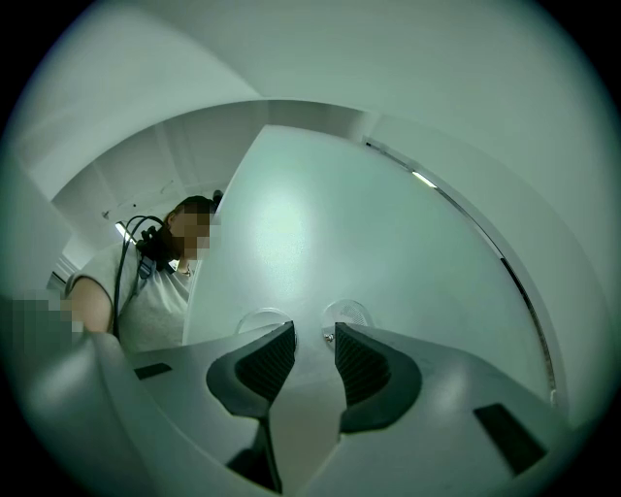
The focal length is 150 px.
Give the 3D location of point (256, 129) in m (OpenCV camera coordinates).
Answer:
(-0.797, -1.730, 1.697)

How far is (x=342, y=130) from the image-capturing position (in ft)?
4.346

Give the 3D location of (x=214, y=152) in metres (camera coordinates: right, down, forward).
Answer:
(-1.480, -1.474, 1.760)

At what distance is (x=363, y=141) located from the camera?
1010 millimetres

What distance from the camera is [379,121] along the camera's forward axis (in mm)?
768

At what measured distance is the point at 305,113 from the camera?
5.538 feet

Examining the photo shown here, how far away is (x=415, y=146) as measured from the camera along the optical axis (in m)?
0.568

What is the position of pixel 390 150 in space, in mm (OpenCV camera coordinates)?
(495, -619, 756)

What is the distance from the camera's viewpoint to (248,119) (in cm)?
156.1

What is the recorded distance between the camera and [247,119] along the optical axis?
155.6 centimetres

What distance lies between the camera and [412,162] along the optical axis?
2.029 feet

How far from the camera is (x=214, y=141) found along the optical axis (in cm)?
162.7

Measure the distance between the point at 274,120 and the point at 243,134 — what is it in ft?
1.609
